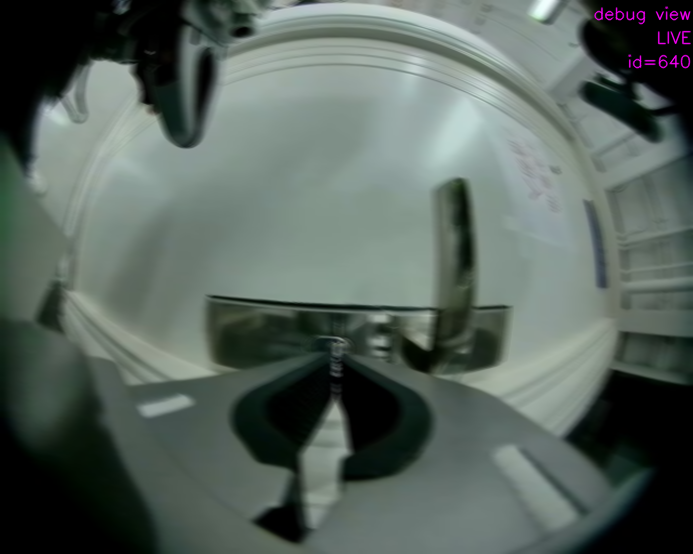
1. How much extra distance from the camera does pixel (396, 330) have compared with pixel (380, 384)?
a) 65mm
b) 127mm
a
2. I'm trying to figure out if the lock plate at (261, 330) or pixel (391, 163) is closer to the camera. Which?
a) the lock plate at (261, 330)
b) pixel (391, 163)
a
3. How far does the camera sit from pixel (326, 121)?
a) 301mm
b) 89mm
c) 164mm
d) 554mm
c
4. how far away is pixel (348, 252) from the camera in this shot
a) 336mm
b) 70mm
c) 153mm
c
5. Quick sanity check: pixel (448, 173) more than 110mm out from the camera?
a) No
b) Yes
b
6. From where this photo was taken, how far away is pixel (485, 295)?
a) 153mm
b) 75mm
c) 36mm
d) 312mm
a
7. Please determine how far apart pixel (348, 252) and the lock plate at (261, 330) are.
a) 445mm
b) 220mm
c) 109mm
c
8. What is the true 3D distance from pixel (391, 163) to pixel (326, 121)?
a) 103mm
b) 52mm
a
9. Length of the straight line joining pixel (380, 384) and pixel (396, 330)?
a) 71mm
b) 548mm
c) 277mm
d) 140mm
a
